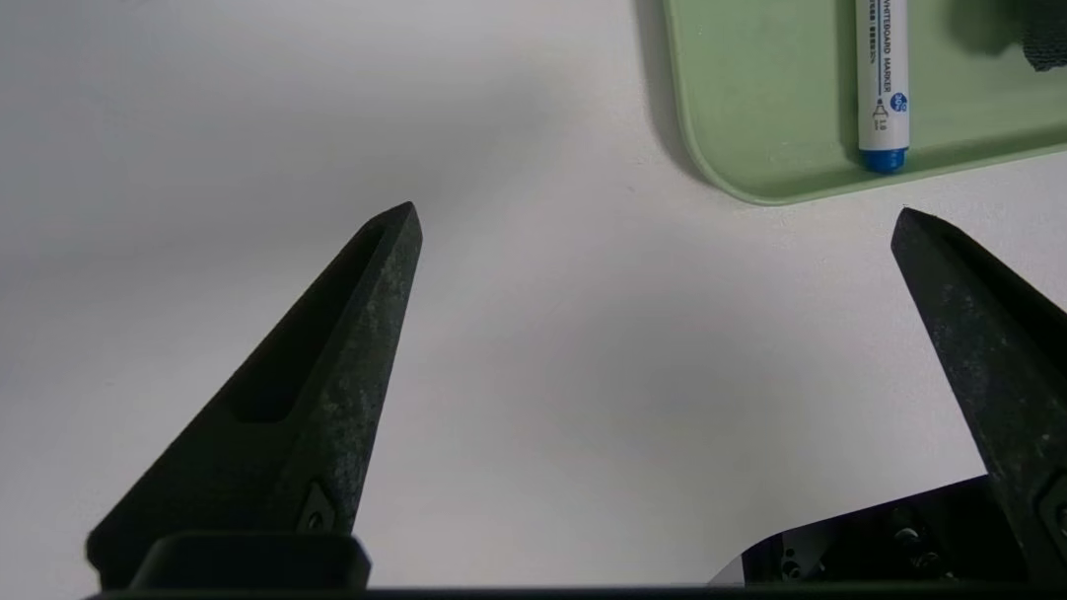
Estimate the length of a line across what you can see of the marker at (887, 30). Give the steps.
Actual size ≈ 1.5 cm
Edge pixels: (857, 31), (906, 30)
Size in pixels = √((906 - 857)² + (31 - 30)²) = 49 px
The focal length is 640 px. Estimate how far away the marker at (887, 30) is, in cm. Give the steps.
Distance from the camera = focal length · actual size / size in pixels = 640 · 1.5 / 49 = 19.6 cm
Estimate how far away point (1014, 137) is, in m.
0.241
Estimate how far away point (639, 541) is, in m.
0.252
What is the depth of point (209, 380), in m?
0.208
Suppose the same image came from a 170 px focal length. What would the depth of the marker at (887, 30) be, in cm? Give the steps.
Distance from the camera = focal length · actual size / size in pixels = 170 · 1.5 / 49 = 5.2 cm
